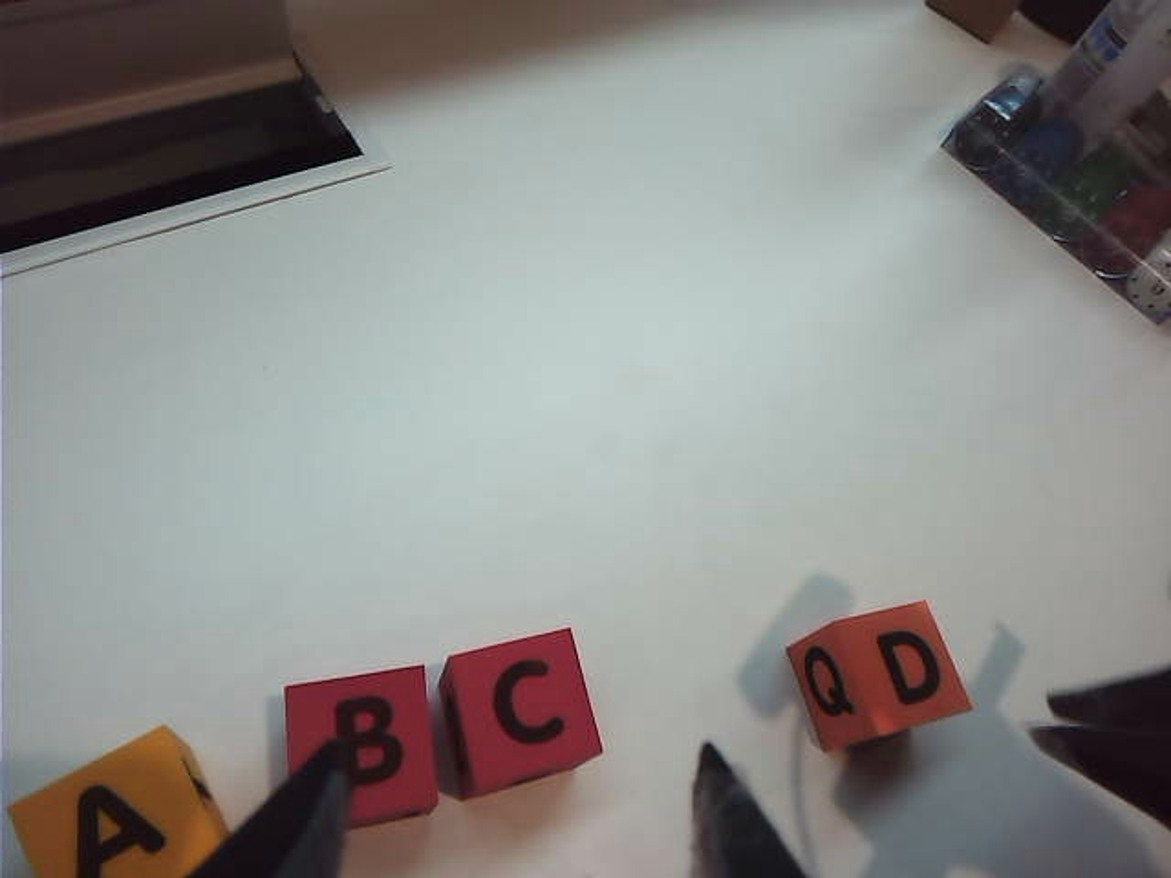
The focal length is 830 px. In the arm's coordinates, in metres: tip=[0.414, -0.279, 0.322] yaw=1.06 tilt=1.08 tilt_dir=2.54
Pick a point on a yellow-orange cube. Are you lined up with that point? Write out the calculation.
Yellow-orange cube: at (112, 824)
Going straight down, the gripper lands: below the picture
Error right in the picture ≈ -0.111 m
Error up in the picture ≈ 0.019 m
Picture right, in the arm's axes = (cos(yaw), sin(yaw)) = (cos(1.06), sin(1.06)) = (0.489, 0.872)
Picture up, in the arm's axes = (-sin(yaw), cos(yaw)) = (-0.872, 0.489)
Move = error right × picture right + error up × picture up = -0.111 × (0.489, 0.872) + 0.019 × (-0.872, 0.489) = (-0.071, -0.088) m
New position = tip + move = (0.414, -0.279) + (-0.071, -0.088) = (0.343, -0.367) m
Length of the move = √((-0.071)² + (-0.088)²) = 0.113 m
Lined up (within 0.02 m)? 0.113 ≥ 0.02, so no
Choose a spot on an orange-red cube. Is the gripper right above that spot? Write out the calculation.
Orange-red cube: at (879, 674)
Going straight down, the gripper lands: below the picture
Error right in the picture ≈ 0.175 m
Error up in the picture ≈ 0.095 m
Picture right, in the arm's axes = (cos(yaw), sin(yaw)) = (cos(1.06), sin(1.06)) = (0.489, 0.872)
Picture up, in the arm's axes = (-sin(yaw), cos(yaw)) = (-0.872, 0.489)
Move = error right × picture right + error up × picture up = 0.175 × (0.489, 0.872) + 0.095 × (-0.872, 0.489) = (0.003, 0.199) m
New position = tip + move = (0.414, -0.279) + (0.003, 0.199) = (0.417, -0.080) m
Length of the move = √(0.003² + 0.199²) = 0.199 m
Lined up (within 0.02 m)? 0.199 ≥ 0.02, so no
